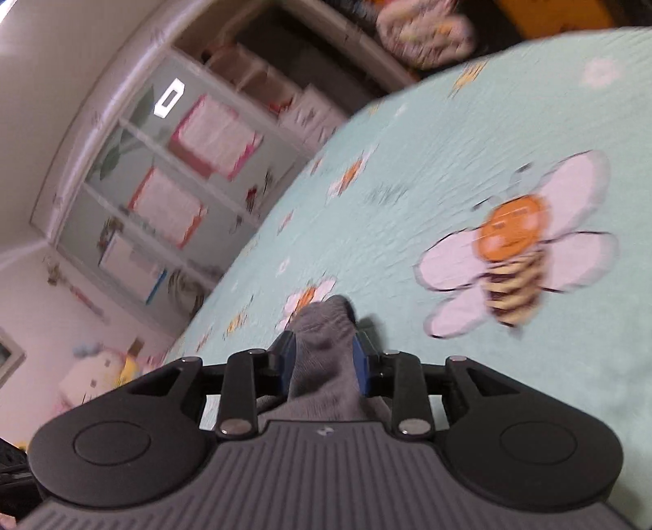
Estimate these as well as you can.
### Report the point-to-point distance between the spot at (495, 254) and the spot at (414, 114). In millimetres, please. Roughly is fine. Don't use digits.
four hundred eighty-three millimetres

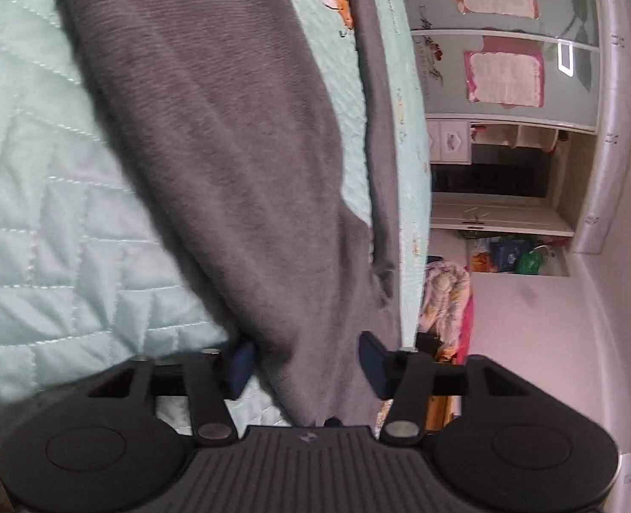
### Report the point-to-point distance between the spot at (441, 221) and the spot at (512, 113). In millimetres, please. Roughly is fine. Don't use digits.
one thousand two hundred nine millimetres

